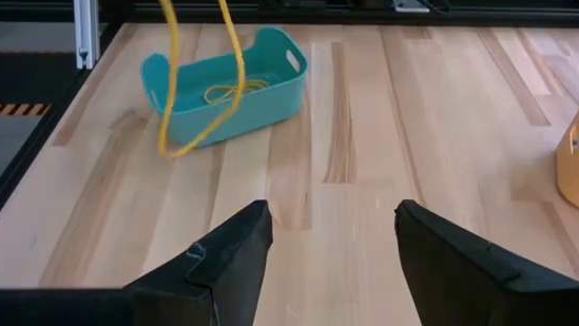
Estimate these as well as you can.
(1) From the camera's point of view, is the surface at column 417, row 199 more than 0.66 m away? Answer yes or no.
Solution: No
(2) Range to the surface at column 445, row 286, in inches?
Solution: 3.0 in
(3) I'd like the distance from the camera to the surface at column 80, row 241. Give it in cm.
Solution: 29.1 cm
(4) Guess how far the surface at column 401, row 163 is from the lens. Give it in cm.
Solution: 33.2 cm
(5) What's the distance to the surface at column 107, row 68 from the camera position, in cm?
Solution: 44.1 cm
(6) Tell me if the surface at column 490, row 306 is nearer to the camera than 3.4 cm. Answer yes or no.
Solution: No
